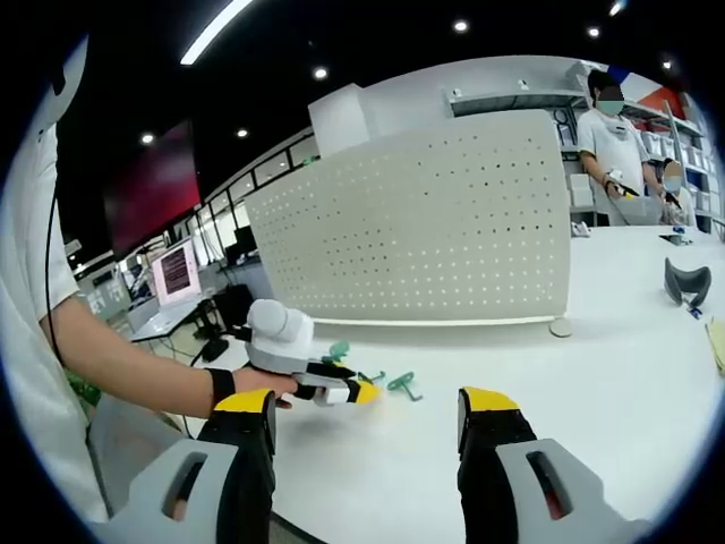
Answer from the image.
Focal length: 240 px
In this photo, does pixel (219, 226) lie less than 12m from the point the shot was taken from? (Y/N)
Y
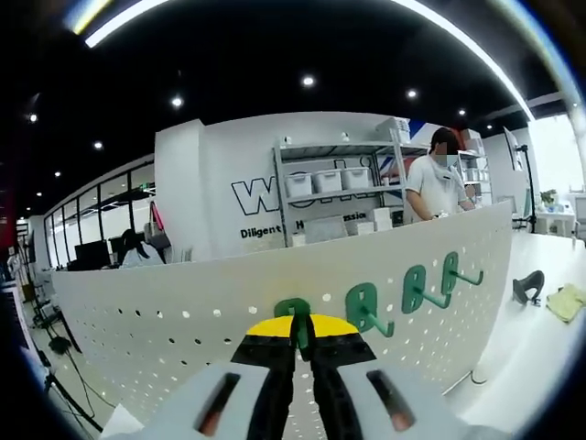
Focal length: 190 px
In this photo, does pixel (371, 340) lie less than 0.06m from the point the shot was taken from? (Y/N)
N
